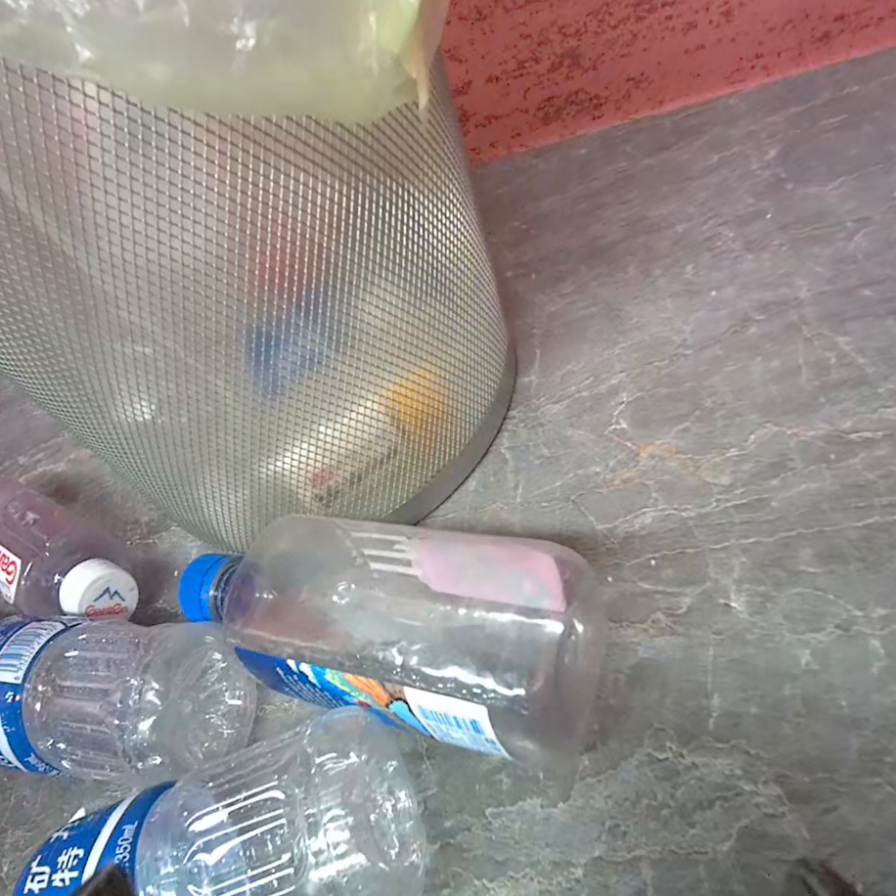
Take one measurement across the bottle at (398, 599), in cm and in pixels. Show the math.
Physical size ≈ 6.1 cm
Edges: (370, 706), (417, 528)
Apparent size = √((417 − 370)² + (706 − 528)²) = 184 px
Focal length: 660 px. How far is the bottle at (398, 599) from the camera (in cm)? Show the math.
Distance = focal length × physical size ÷ apparent size = 660 × 6.1 ÷ 184 = 21.9 cm
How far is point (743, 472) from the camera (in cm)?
27.7
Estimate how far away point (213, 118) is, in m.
0.187
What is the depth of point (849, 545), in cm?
24.4
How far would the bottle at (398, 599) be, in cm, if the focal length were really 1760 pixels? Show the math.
Distance = focal length × physical size ÷ apparent size = 1760 × 6.1 ÷ 184 = 58.3 cm
